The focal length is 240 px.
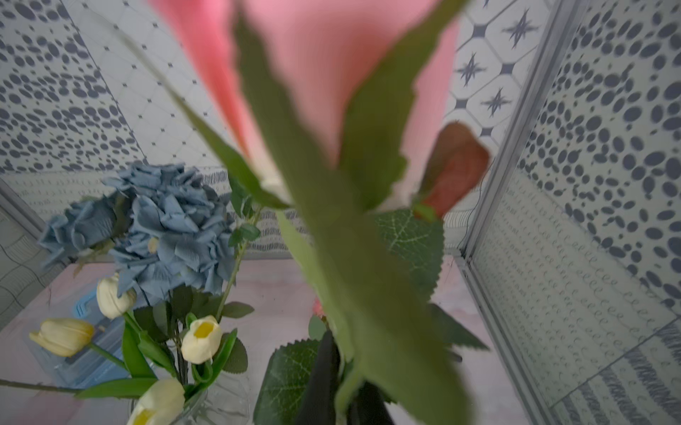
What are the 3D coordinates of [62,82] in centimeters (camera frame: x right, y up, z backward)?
(-52.5, 22.3, -45.3)

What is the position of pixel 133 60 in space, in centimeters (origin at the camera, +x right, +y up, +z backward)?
(-36.9, 25.0, -43.1)

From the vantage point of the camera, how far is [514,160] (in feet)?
1.687

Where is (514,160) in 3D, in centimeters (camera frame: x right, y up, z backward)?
(38.3, 9.5, -51.5)

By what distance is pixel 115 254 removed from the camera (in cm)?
26.1

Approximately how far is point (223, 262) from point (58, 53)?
501mm

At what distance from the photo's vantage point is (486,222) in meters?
0.618

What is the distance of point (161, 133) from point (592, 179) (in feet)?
2.565

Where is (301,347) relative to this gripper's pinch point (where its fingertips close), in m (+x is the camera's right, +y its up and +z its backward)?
(-0.015, -0.003, -0.003)

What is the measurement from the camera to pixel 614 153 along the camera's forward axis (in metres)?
0.326

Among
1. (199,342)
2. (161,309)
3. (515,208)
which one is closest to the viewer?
(199,342)

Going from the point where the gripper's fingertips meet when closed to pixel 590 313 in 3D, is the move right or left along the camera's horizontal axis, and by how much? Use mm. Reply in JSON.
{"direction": "right", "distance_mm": 388}

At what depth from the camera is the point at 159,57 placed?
1.405 feet

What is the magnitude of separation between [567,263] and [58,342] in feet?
2.284

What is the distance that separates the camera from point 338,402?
67mm

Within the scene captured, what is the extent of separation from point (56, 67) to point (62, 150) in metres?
0.184

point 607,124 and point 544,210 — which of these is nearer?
point 607,124

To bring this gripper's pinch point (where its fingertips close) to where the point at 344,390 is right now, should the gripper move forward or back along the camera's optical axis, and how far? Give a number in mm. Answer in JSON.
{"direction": "back", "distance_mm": 28}

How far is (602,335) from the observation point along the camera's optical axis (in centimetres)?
34.8

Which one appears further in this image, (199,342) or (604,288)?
(604,288)

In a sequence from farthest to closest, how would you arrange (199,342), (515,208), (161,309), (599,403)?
(515,208) > (599,403) > (161,309) > (199,342)

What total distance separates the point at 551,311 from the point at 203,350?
56.3cm

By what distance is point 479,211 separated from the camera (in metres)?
0.618

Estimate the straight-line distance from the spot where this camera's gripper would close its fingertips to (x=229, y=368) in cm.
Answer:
27.4

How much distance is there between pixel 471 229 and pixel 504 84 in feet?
1.132

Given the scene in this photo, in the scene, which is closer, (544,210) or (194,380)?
(194,380)

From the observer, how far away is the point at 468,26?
1.319 ft
